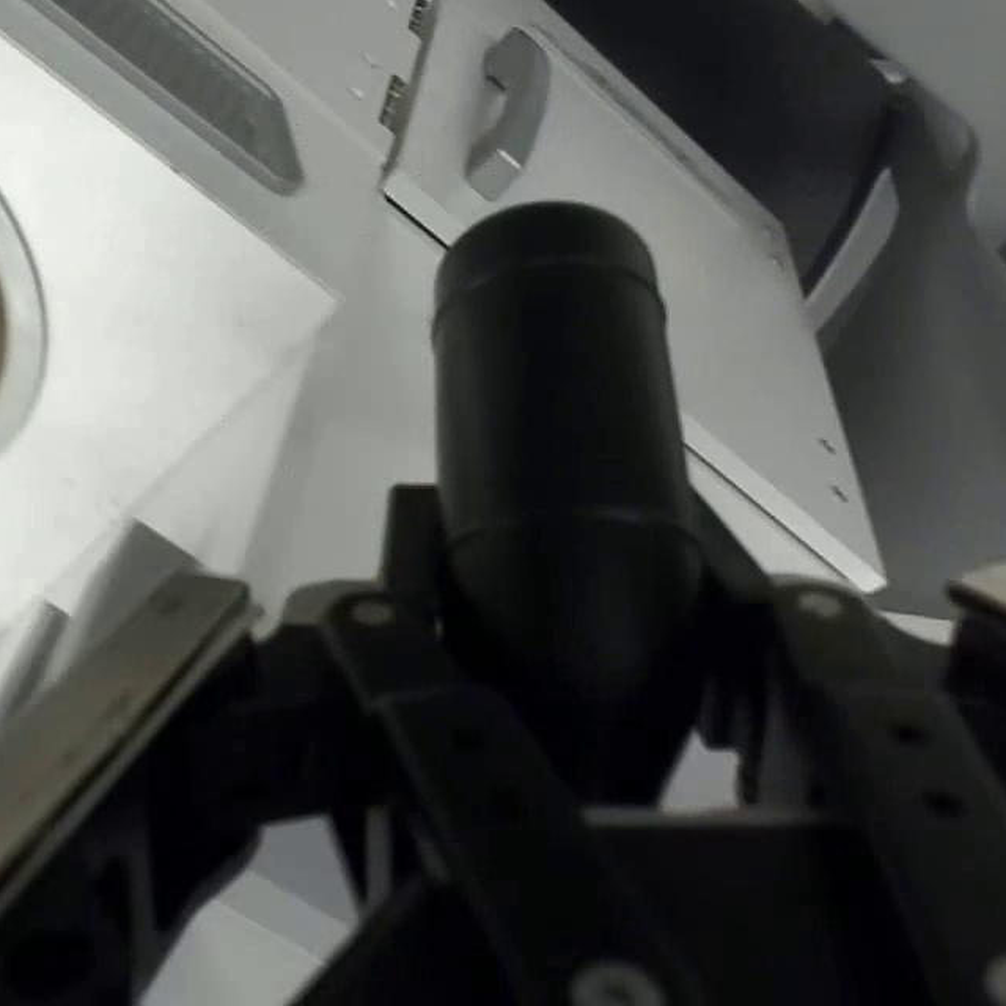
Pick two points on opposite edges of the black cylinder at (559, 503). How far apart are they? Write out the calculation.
Physical size ≈ 3.2 cm
Edge pixels: (442, 509), (692, 497)
Size in pixels = √((692 − 442)² + (509 − 497)²) = 250 px
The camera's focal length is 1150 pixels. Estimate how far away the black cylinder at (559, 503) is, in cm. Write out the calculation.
Depth = focal length × physical size / size in pixels = 1150 × 3.2 / 250 = 14.7 cm
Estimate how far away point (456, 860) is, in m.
0.082
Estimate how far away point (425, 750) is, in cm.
9.6
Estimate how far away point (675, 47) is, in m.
0.647
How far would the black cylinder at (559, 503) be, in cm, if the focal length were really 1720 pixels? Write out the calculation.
Depth = focal length × physical size / size in pixels = 1720 × 3.2 / 250 = 22.0 cm
